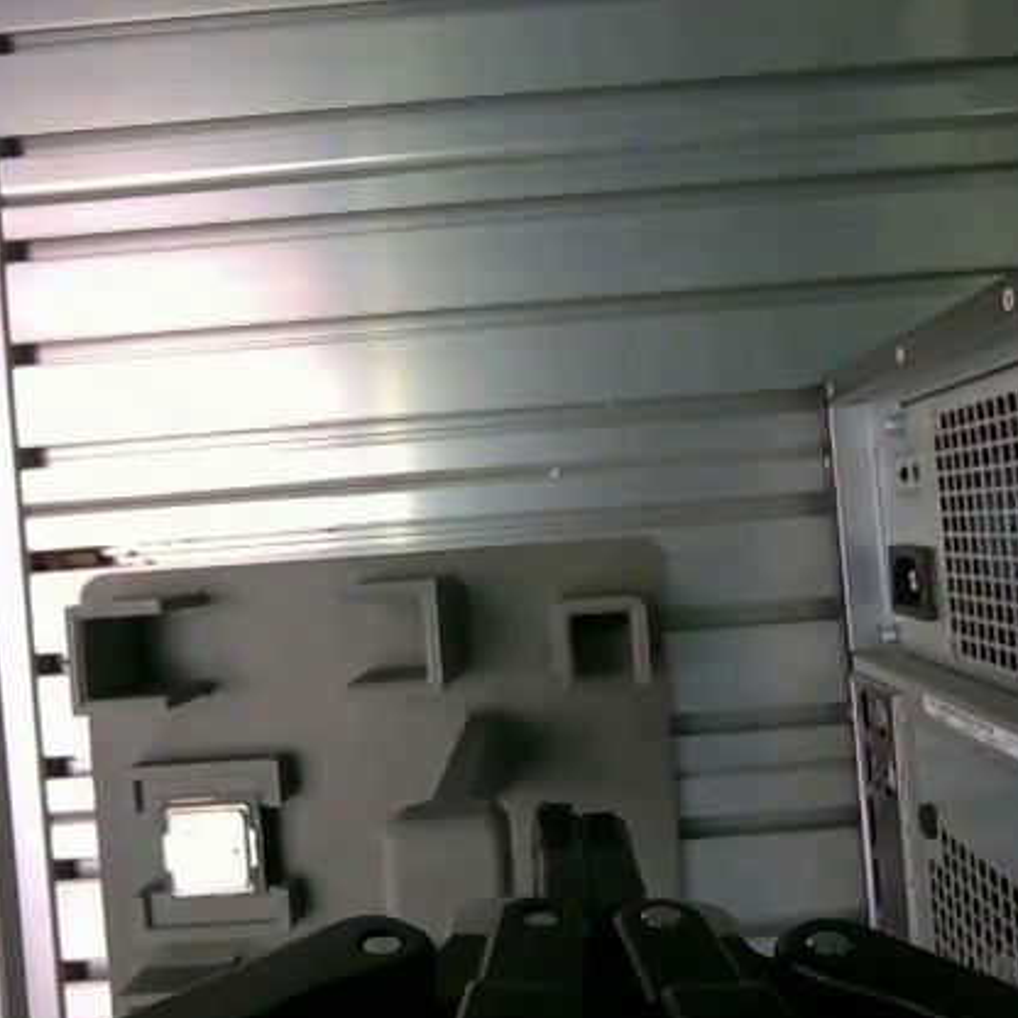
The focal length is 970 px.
Question: will need to grip the cpu, how wide is it
Measure in centimeters.
Answer: About 3.6 cm.

Question: Estimate the real-world distance between the cpu at (214,852) and the grey holder block at (375,750). Measure in centimeters.
Answer: About 6.8 cm.

